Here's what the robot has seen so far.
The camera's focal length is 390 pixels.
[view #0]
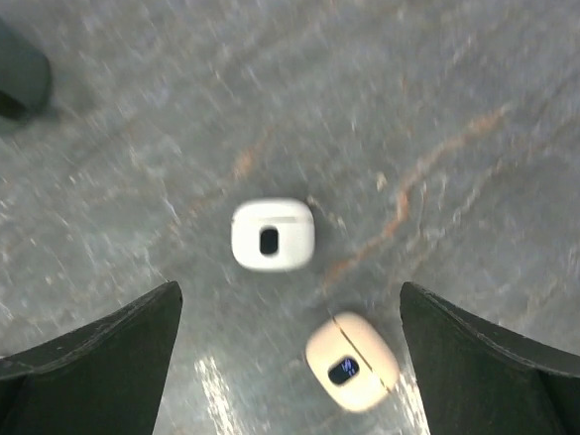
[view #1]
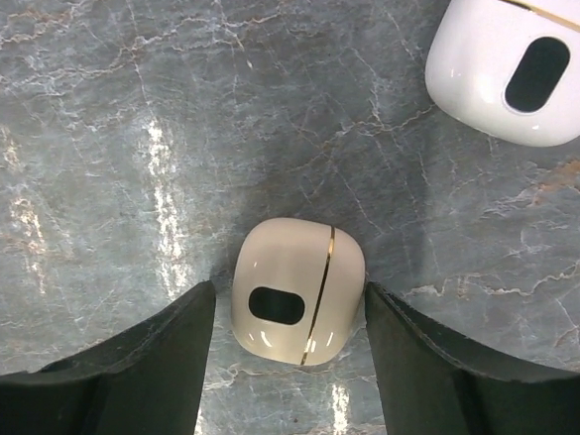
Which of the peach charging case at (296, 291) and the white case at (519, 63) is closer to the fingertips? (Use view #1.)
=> The peach charging case.
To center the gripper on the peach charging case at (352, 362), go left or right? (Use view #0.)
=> Right.
